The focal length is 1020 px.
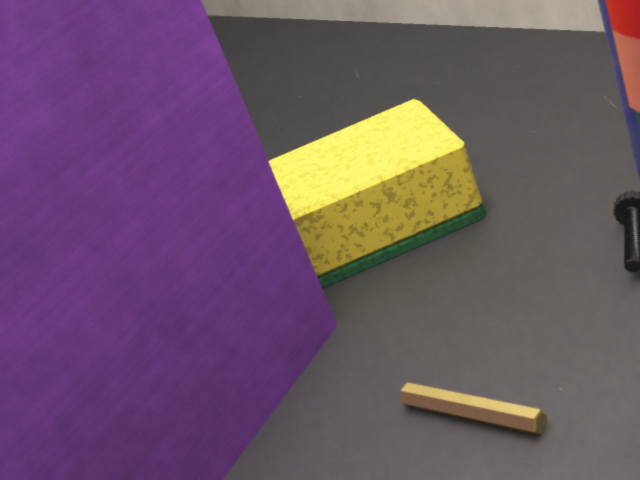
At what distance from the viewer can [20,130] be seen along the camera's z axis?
29.9 cm

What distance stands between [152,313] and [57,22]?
3.88 inches

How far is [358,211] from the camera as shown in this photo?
17.58 inches

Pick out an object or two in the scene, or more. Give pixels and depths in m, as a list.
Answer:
- bolt (631, 227): 0.397 m
- sponge (378, 190): 0.444 m

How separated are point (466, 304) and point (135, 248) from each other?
142 mm

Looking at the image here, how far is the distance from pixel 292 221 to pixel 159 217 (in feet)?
0.24

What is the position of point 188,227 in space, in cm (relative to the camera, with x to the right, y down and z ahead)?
(-4.6, -0.4, 35.6)

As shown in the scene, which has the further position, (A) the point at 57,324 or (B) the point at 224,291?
(B) the point at 224,291

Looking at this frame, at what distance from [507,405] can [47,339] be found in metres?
0.15

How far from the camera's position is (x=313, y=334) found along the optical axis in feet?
1.36

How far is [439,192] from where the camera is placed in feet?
1.48

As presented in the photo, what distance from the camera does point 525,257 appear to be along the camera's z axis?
0.42 meters

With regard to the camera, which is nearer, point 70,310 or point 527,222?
point 70,310

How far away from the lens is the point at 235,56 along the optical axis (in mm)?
823

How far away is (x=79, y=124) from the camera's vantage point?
0.32m

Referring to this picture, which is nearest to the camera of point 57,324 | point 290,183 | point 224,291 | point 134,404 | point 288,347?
point 57,324

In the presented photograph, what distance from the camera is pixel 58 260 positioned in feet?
1.01

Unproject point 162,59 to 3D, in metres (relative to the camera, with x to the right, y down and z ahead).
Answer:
(-0.053, -0.061, 0.347)
